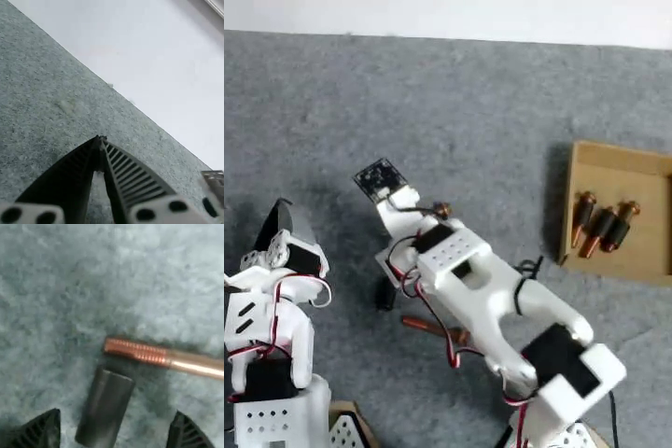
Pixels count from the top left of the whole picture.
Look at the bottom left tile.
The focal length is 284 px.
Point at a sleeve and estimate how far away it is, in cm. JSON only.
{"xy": [105, 411], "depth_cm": 12.3}
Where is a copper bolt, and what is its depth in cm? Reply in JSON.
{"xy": [189, 365], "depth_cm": 12.4}
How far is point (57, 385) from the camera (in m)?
0.134
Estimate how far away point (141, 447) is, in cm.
13.3
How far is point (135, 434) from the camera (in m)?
0.133
